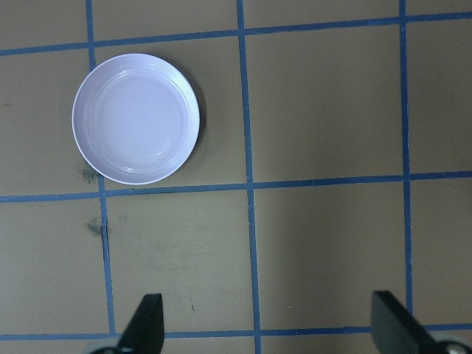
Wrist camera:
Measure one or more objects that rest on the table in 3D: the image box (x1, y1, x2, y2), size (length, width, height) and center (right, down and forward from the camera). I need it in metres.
white plate: [72, 54, 199, 184]; [0.192, 0.191, 0.024]; [-0.155, -0.088, 0.535] m

